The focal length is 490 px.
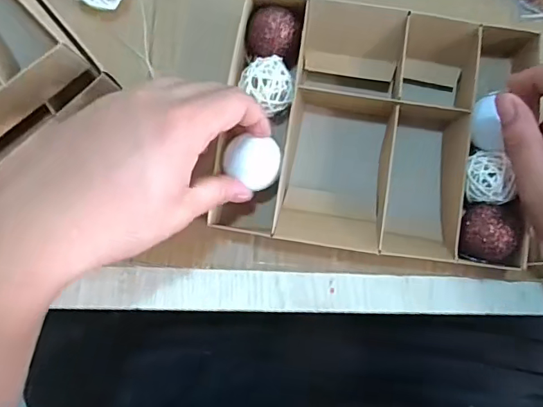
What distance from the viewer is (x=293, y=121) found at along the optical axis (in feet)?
1.080

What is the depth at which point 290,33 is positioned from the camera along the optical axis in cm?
33.4

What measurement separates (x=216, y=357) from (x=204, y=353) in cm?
1.3

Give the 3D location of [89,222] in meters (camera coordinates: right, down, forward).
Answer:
(-0.085, 0.008, 0.244)

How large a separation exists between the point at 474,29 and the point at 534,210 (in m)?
0.133

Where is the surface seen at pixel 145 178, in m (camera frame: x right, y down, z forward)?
(-0.060, -0.013, 0.247)

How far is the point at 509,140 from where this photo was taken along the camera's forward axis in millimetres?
281

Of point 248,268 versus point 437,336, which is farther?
point 437,336

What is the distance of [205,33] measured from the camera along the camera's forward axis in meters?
0.374

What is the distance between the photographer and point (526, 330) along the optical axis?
0.481 metres

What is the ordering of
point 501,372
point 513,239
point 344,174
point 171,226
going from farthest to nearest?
point 501,372 > point 344,174 > point 513,239 > point 171,226

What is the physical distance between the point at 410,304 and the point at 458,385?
14.8cm

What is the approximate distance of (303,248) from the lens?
0.360 metres

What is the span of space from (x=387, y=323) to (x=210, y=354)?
0.172m

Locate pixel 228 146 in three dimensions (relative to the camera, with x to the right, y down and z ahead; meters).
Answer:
(-0.027, -0.038, 0.328)

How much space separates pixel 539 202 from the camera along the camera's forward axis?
0.277 m

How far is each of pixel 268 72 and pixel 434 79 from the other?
0.413 feet

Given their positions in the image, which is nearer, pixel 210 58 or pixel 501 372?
pixel 210 58

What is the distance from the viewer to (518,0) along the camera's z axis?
356mm

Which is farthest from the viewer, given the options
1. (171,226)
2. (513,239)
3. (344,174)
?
(344,174)

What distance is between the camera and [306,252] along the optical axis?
36.0 cm

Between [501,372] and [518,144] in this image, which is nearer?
[518,144]

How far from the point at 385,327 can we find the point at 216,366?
0.164 metres
